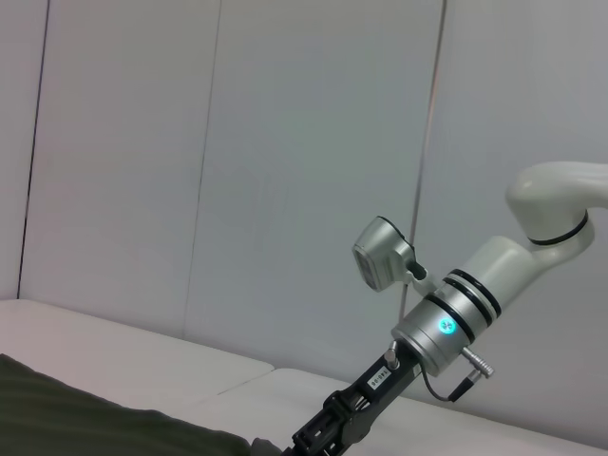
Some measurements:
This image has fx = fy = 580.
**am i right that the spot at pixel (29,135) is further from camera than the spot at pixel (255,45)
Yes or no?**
yes

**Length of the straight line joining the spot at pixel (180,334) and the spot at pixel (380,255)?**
roughly 543 millimeters

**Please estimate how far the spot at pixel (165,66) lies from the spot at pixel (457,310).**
roughly 700 millimeters

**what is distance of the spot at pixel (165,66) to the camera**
roughly 1001 millimeters

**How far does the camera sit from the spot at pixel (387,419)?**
roughly 728 millimeters

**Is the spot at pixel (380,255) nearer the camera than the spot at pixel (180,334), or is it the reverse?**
the spot at pixel (380,255)

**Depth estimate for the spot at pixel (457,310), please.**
roughly 527 millimeters

